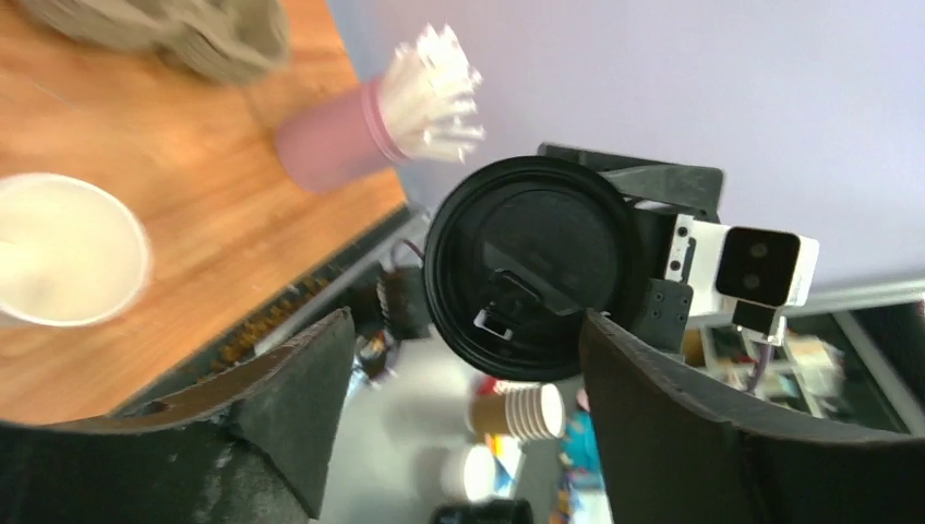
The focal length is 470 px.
hand lateral shift for the white cup @ (75, 248)	left 240 millimetres
the lid @ (535, 257) along-axis offset from the gripper tips	49 millimetres
gripper advance needed to reach the white cup @ (75, 248)	106 millimetres
